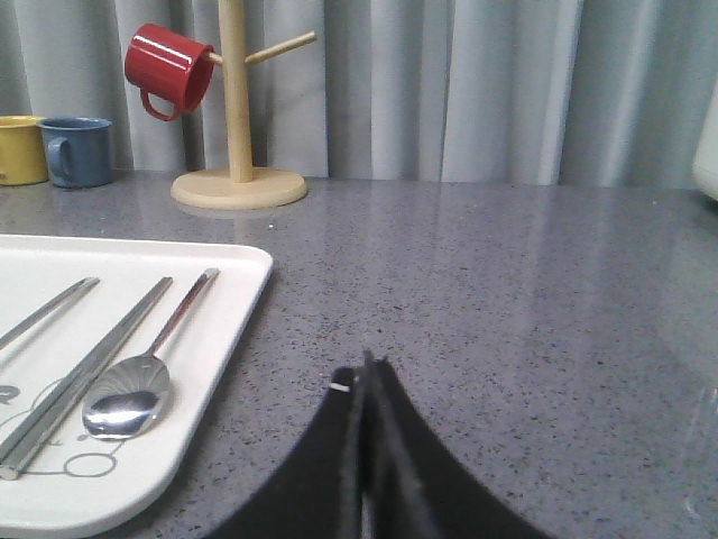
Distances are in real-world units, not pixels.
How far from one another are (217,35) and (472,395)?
1.863 ft

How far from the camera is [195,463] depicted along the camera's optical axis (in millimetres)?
233

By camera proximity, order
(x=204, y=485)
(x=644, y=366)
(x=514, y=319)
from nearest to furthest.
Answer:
(x=204, y=485), (x=644, y=366), (x=514, y=319)

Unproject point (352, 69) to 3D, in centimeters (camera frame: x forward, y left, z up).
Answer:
(67.3, 0.3, 22.7)

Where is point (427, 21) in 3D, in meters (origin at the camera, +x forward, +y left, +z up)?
(0.638, -0.083, 0.269)

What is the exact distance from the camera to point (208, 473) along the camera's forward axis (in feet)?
0.748

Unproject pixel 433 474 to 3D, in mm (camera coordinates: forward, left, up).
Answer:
(74, -10, -29)

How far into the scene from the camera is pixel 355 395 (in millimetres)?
97

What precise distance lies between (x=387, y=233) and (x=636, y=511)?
0.331 m

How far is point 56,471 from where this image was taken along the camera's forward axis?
8.90 inches

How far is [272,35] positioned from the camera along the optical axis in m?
0.643

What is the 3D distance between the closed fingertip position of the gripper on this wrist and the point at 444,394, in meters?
0.174

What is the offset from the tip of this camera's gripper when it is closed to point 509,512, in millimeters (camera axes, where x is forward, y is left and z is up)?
(-51, -15, 2)

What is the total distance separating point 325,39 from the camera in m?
0.651

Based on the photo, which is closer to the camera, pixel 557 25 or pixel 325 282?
pixel 325 282

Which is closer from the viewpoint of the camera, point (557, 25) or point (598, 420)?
point (598, 420)

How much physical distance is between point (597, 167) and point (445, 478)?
0.695 metres

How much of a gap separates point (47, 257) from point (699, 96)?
69.3cm

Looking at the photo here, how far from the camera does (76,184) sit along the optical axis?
63.0 centimetres

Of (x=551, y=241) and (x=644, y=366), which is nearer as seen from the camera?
(x=644, y=366)

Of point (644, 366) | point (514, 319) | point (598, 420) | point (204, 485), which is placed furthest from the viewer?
point (514, 319)

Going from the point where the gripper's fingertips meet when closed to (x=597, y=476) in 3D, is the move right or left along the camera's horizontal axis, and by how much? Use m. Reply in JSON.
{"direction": "right", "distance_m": 0.097}

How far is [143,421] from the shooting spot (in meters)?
0.252

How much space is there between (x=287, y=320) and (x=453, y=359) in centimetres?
10.7

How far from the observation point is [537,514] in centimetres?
21.2

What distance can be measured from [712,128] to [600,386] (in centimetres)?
42.1

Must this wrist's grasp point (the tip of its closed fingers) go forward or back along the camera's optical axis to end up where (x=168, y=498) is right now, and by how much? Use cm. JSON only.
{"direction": "forward", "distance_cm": 9.9}
